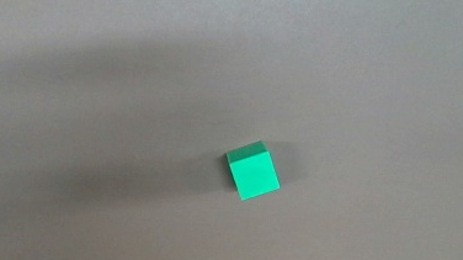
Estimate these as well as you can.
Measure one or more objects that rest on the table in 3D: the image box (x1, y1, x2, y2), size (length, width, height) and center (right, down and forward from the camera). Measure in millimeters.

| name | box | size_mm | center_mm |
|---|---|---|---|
| green cube | [227, 142, 280, 200] | [38, 36, 35] | [18, 34, 427] |

